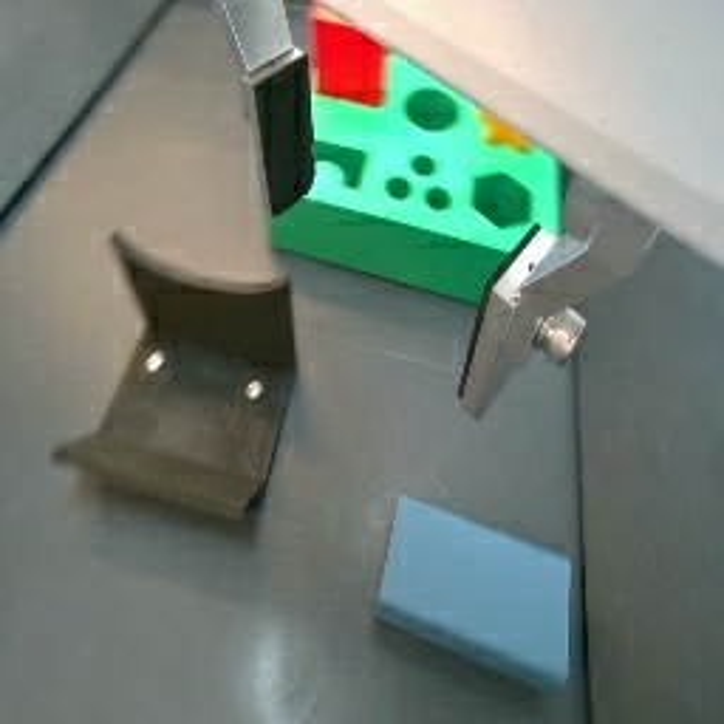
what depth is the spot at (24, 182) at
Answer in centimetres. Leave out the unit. 40.4
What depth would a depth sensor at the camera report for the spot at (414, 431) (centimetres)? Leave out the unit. 31.5
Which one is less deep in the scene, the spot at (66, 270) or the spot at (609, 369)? spot at (609, 369)
